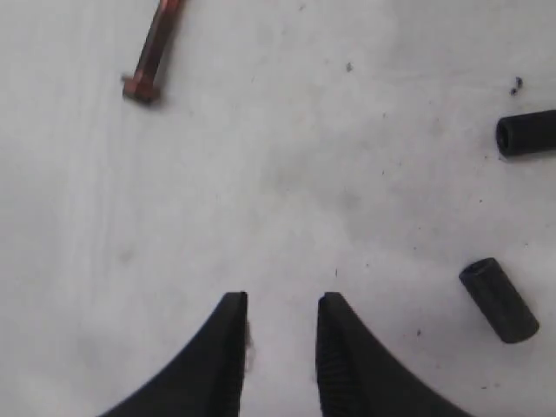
What distance is the spot at (x=51, y=257) from the camera at? I need it in cm. Return JSON. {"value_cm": 22.5}
The spot at (x=108, y=362) — depth? I need it in cm. Return JSON. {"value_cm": 22.3}
From the camera, how far is the spot at (x=28, y=388)? I need it in cm. Return JSON. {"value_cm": 22.8}
The spot at (x=61, y=82) is how far from the camera? I need it in cm. Return JSON. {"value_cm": 22.1}
depth from camera for the spot at (x=387, y=38)
I need it in cm. Return JSON. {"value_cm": 20.4}
From where this photo was taken, how far away is the spot at (x=461, y=347)? I need it in cm. Return JSON. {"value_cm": 20.3}
Q: distance between the spot at (x=387, y=38) and the spot at (x=28, y=388)? I need it in cm. Return JSON. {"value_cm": 25.8}
What depth would a depth sensor at the camera report for the spot at (x=404, y=234)? I need it in cm. Return JSON. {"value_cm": 20.6}
